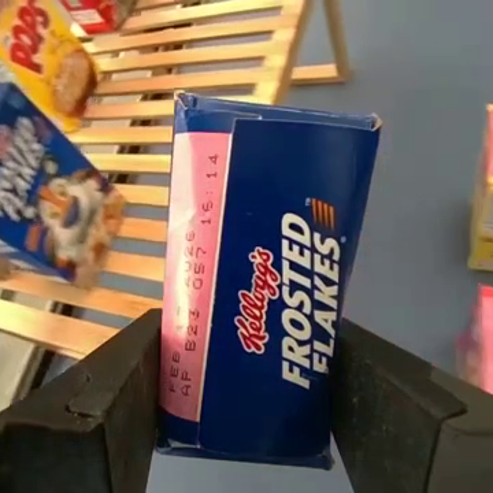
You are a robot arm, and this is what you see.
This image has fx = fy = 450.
Judging by the image, how wide do you think the blue cereal box at x=273, y=163 is?
1: 34 millimeters
2: 20 millimeters
-> 1
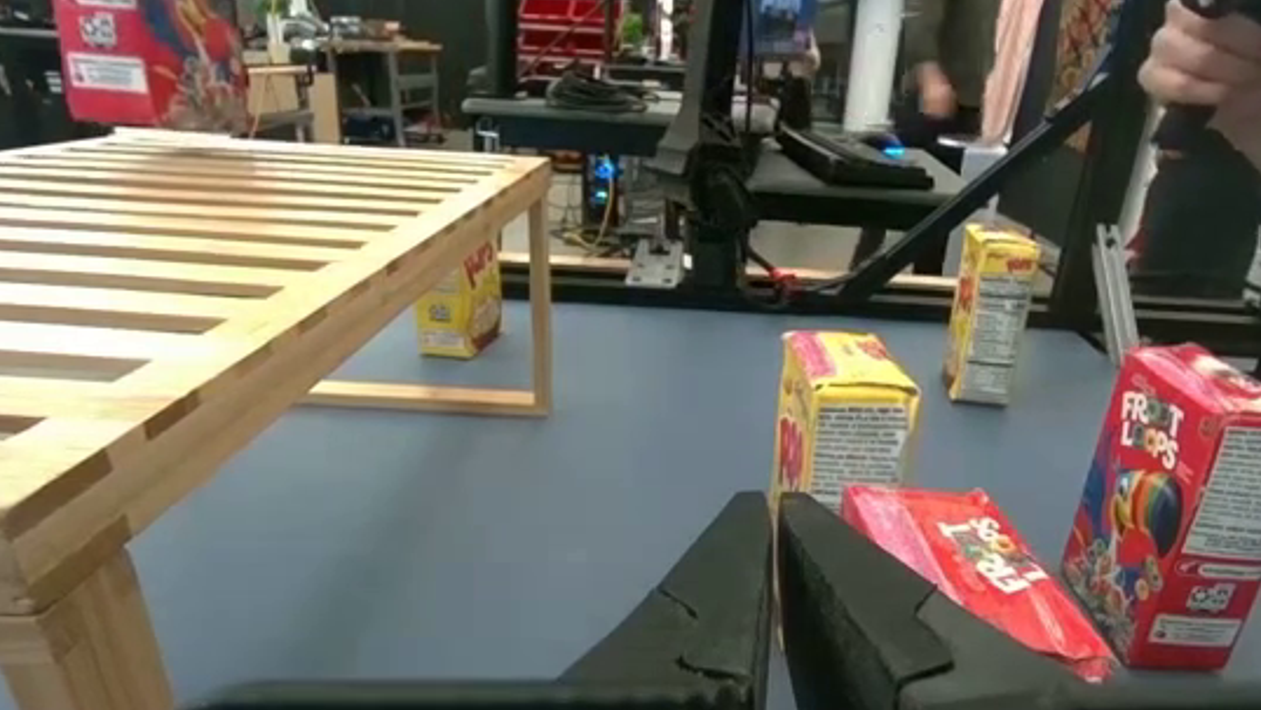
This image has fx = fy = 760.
Judging by the image, how wide do you think the yellow box at x=997, y=265 is?
1: 87 millimeters
2: 55 millimeters
-> 2
